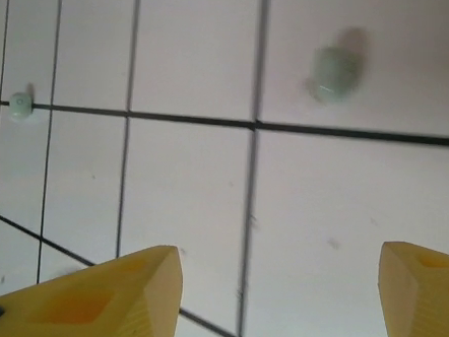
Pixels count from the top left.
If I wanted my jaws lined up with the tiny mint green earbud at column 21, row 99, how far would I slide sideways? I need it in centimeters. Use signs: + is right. -20.2
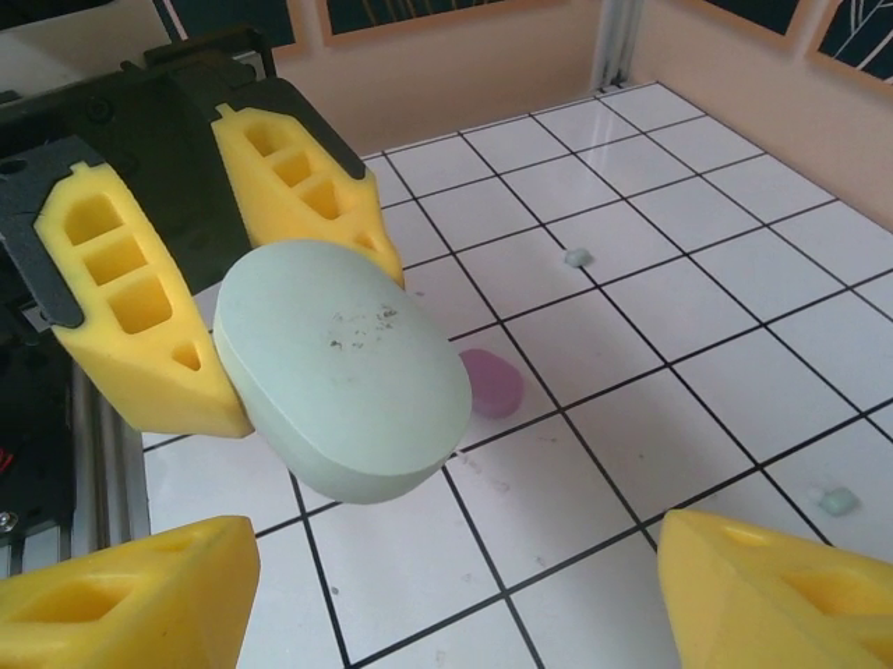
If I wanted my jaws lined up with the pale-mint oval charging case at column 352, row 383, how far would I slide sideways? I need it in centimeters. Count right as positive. -1.9
